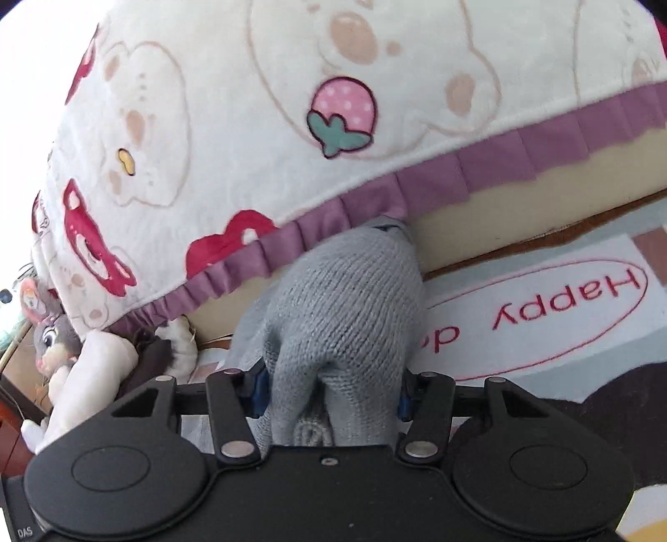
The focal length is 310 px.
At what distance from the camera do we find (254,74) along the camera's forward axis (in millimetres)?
222

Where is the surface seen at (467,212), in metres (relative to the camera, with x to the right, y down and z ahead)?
(0.131, -0.072, 0.259)

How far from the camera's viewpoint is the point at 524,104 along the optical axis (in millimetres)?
179

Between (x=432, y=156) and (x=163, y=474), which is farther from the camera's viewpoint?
(x=432, y=156)

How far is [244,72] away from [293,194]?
13.1cm

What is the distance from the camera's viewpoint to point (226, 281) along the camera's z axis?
39.4 centimetres

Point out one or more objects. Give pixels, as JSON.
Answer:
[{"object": "dark cloth", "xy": [604, 408]}, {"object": "plush rabbit", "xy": [49, 338]}]

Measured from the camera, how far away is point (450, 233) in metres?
0.277

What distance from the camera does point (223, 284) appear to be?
0.402 metres

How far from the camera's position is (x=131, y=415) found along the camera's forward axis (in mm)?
70

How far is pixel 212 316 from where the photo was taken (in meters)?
0.462

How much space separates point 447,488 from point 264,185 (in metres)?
0.298

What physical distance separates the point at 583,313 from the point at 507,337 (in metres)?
0.061

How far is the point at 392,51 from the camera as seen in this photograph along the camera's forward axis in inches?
7.28

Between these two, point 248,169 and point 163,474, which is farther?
point 248,169

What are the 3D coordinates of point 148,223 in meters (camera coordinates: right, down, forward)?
(-0.245, -0.092, 0.370)

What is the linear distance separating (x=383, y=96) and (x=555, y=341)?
225 millimetres

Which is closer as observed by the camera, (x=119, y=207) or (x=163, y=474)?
(x=163, y=474)
